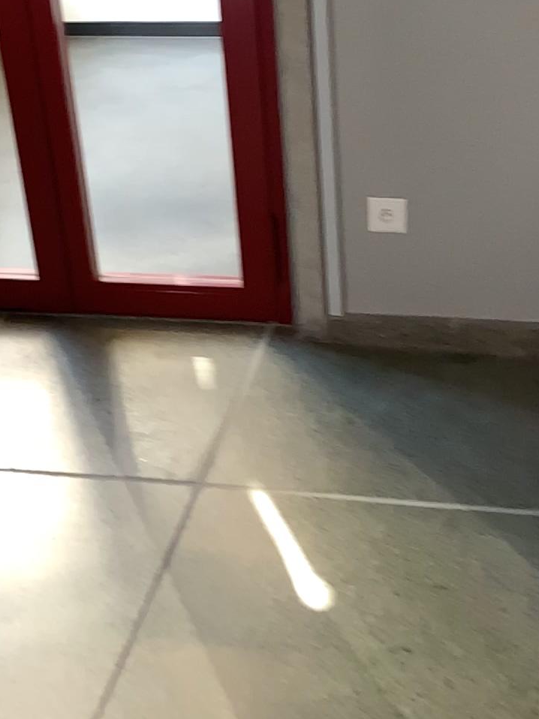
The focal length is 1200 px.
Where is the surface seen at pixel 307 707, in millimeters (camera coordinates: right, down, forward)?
(60, 547, 1961)

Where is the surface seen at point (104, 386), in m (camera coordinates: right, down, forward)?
(-0.39, 0.06, 2.86)

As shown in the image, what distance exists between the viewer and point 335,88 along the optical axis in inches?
104

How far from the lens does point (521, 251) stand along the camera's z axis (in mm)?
2741

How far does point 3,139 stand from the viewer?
4.42m

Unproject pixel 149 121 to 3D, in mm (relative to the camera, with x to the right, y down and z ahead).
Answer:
(-455, -900, 4494)

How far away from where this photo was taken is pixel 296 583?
2216 mm

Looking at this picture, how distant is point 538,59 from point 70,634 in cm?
149

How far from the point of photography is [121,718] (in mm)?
1966

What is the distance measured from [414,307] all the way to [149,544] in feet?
3.02

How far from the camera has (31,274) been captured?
3224 mm

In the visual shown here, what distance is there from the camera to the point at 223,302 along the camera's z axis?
3012mm

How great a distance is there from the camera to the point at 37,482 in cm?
253

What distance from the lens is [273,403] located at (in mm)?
2734
